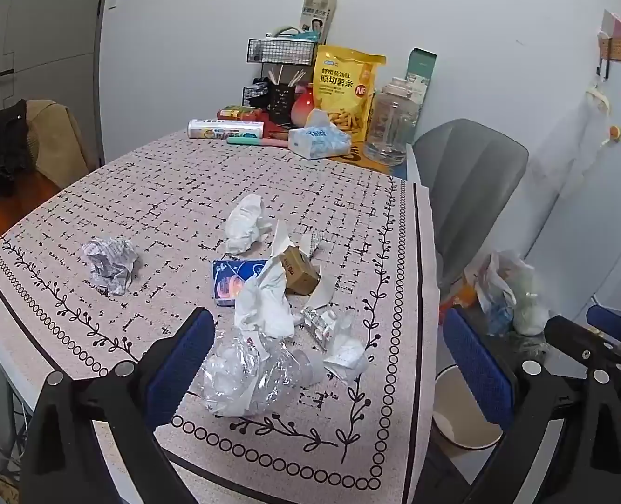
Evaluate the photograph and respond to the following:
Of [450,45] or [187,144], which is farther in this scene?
[450,45]

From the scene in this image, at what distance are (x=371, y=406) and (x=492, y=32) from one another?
1.20 meters

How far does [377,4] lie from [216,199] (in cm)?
94.8

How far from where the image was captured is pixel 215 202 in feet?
1.47

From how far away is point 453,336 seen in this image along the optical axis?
4.17 inches

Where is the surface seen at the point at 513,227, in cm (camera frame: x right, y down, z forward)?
(92.4, -9.4, 106.8)

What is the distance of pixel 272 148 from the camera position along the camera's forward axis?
0.67m

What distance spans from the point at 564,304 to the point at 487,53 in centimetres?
99.9

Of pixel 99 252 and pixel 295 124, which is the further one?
pixel 295 124

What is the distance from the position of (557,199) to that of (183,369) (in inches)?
55.14

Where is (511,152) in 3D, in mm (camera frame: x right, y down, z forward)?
(607, -292, 674)

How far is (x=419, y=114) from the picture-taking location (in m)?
0.95

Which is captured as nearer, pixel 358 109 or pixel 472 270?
pixel 358 109

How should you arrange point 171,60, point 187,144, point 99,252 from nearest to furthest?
point 99,252 → point 187,144 → point 171,60

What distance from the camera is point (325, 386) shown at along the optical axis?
23.8cm

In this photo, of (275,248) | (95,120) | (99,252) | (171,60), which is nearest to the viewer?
(99,252)

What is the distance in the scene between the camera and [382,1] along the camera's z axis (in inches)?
28.46

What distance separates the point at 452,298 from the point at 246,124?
106.5 centimetres

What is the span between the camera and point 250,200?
14.16 inches

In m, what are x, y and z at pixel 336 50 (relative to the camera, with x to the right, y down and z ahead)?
(0.067, -0.569, 0.663)

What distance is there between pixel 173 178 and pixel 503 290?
1127mm

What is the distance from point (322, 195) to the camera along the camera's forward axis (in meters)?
0.52

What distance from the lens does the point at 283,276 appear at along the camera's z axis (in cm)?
28.7
